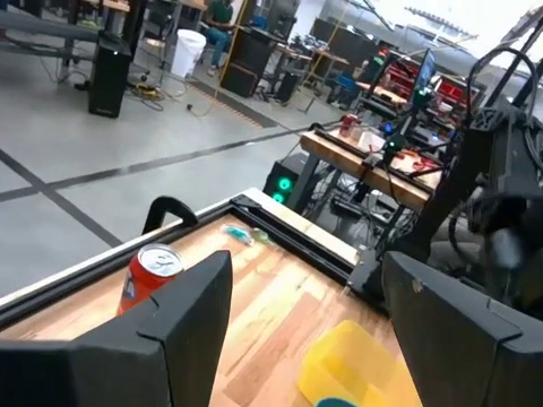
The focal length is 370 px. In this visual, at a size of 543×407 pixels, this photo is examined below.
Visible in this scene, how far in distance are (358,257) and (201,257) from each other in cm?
40.8

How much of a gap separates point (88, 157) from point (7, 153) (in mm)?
478

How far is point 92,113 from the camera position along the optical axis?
3.29 meters

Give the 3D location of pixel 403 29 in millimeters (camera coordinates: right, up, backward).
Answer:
(1782, 2342, -4901)

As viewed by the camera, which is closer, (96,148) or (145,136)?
(96,148)

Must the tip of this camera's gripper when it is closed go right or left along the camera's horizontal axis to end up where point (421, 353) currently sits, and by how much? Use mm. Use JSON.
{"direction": "right", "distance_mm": 22}

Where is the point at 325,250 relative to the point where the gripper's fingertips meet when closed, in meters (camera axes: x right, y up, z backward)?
(0.110, -0.087, -0.720)

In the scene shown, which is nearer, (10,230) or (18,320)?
(18,320)

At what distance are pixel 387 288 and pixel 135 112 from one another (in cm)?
394.0

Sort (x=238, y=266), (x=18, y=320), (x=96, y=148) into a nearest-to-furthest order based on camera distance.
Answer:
(x=18, y=320) → (x=238, y=266) → (x=96, y=148)

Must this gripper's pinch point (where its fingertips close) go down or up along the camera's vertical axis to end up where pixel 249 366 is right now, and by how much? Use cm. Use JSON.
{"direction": "down", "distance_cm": 20.7}

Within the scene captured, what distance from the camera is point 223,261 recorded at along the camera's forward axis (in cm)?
9.5

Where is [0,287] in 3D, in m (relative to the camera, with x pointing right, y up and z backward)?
(-1.074, -0.335, -1.457)

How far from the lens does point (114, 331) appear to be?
0.201 feet

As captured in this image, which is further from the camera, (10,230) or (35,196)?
(35,196)

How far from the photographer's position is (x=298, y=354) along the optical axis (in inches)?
22.09

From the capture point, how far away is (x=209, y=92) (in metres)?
5.38

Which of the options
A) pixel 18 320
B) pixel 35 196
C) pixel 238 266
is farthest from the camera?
pixel 35 196

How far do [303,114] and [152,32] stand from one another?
2550 mm

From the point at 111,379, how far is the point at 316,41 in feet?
19.14

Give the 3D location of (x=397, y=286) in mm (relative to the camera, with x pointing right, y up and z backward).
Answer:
(33, -22, -95)

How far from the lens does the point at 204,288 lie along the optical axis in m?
0.08

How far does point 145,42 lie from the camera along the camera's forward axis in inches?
209.98

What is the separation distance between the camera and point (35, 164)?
229.3cm

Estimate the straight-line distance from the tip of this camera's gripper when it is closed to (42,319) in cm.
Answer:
46.6

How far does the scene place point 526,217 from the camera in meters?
0.30

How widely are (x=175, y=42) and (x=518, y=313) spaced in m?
5.66
